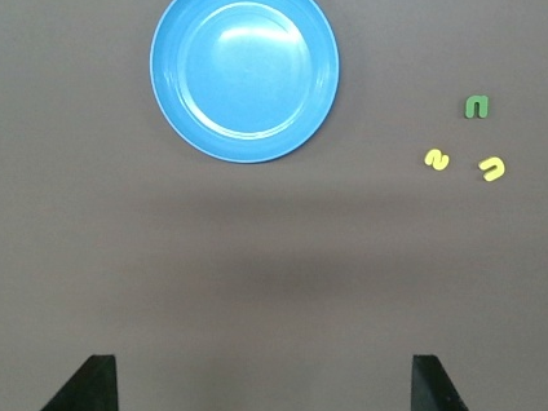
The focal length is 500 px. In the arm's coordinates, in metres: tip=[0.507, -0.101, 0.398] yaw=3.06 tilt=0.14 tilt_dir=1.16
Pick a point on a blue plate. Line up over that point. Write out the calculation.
Blue plate: at (244, 65)
Going straight down, the gripper lands at: (304, 151)
Gap right in the image ≈ -0.063 m
Gap up in the image ≈ 0.095 m
Image right, in the arm's axes = (cos(yaw), sin(yaw)) = (cos(3.06), sin(3.06)) = (-0.997, 0.082)
Image up, in the arm's axes = (-sin(yaw), cos(yaw)) = (-0.082, -0.997)
Move = gap right × image right + gap up × image up = -0.063 × (-0.997, 0.082) + 0.095 × (-0.082, -0.997) = (0.055, -0.100) m
New position = tip + move = (0.507, -0.101) + (0.055, -0.100) = (0.562, -0.201) m
Length of the move = √(0.055² + (-0.100)²) = 0.114 m
Lined up before moving (within 0.02 m)? 0.114 ≥ 0.02, so no
